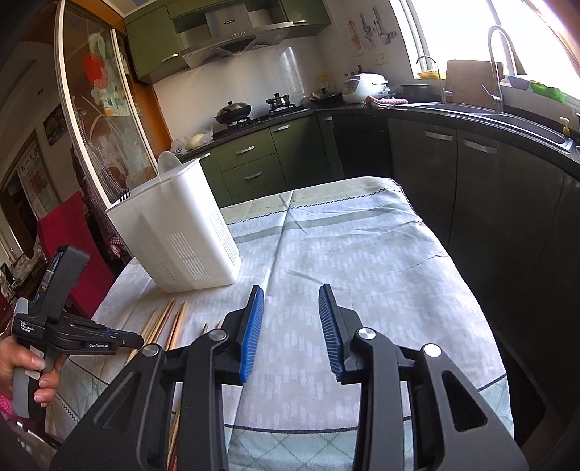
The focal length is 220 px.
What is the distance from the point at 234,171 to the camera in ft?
5.477

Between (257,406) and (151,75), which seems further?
(151,75)

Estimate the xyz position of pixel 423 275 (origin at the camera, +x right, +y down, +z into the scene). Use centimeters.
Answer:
(14.4, 3.9, 20.5)

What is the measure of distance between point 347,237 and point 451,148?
62.6 cm

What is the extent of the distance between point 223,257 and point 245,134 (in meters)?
1.544

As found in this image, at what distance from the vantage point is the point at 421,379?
0.055 metres

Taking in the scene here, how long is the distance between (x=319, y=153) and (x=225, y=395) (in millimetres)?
1839

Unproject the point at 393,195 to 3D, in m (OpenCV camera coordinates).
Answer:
(0.181, -0.076, 0.348)

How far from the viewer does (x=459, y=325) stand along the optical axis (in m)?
0.147

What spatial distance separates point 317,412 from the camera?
13.2cm

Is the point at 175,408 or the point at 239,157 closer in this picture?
the point at 175,408

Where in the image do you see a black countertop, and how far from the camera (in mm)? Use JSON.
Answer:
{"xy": [417, 111], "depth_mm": 634}

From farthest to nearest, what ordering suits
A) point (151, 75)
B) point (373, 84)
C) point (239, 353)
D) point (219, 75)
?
point (219, 75) > point (151, 75) > point (373, 84) > point (239, 353)

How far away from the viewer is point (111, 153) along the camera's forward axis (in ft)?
2.709

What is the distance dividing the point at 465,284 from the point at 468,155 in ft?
1.935

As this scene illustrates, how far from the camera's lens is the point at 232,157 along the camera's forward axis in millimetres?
1609

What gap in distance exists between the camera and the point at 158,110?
1.638 meters

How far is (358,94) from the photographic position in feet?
3.846
